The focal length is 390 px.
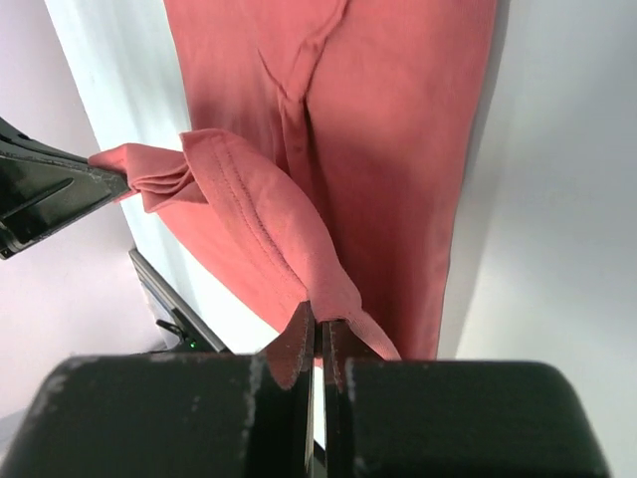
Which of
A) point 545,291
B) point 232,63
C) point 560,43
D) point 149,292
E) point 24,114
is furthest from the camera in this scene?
point 149,292

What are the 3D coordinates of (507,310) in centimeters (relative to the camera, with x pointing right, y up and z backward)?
(9.0, -3.2, -19.1)

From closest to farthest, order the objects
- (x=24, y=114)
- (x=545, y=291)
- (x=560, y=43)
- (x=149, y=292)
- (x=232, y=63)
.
1. (x=560, y=43)
2. (x=545, y=291)
3. (x=232, y=63)
4. (x=24, y=114)
5. (x=149, y=292)

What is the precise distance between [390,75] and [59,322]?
2.792 ft

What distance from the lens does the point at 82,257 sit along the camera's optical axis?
752mm

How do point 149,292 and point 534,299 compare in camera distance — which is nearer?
point 534,299

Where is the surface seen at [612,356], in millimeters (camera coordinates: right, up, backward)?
(122, -46, -162)

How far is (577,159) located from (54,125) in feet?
2.44

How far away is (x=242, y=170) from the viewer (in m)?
0.19

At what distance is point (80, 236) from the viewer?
73.4 cm

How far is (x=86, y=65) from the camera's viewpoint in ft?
1.74

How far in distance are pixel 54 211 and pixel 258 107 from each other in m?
0.16

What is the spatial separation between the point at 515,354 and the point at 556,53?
14.2 cm

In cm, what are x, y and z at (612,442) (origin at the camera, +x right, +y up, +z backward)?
(13.4, -9.1, -18.0)

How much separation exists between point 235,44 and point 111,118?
1.324 ft

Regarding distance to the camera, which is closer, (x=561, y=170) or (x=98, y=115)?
(x=561, y=170)

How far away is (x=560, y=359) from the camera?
182 millimetres

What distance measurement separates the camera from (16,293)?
0.69 m

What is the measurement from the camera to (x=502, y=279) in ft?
0.60

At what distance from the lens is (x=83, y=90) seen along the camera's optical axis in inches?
23.88

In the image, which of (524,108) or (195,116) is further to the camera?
(195,116)

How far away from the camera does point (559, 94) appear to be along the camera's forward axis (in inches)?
5.23
